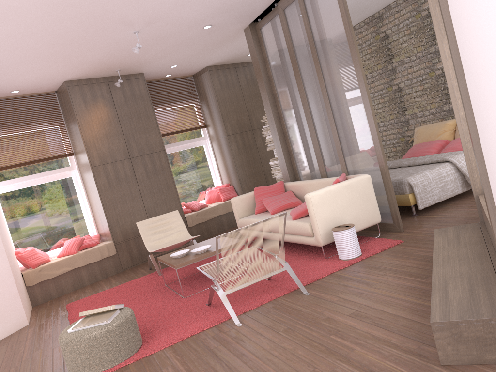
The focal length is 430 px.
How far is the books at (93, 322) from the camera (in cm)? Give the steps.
Endpoints: (67, 331), (119, 310)
Actual span ~ 46.0 cm
Apparent span = sqrt((119 - 67)**2 + (331 - 310)**2) = 56 px
Depth = focal length * actual span / apparent span = 430 * 46.0 / 56 = 353.2 cm
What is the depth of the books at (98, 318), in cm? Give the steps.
Endpoints: (68, 331), (123, 305)
Actual span ~ 51.0 cm
Apparent span = sqrt((123 - 68)**2 + (331 - 305)**2) = 61 px
Depth = focal length * actual span / apparent span = 430 * 51.0 / 61 = 359.5 cm
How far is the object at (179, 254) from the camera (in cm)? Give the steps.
Endpoints: (169, 256), (189, 249)
Actual span ~ 24.7 cm
Apparent span = sqrt((189 - 169)**2 + (256 - 249)**2) = 21 px
Depth = focal length * actual span / apparent span = 430 * 24.7 / 21 = 505.8 cm
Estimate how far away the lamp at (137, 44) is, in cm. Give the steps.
Endpoints: (138, 30), (136, 53)
Actual span ~ 29.7 cm
Apparent span = sqrt((138 - 136)**2 + (53 - 30)**2) = 23 px
Depth = focal length * actual span / apparent span = 430 * 29.7 / 23 = 555.3 cm
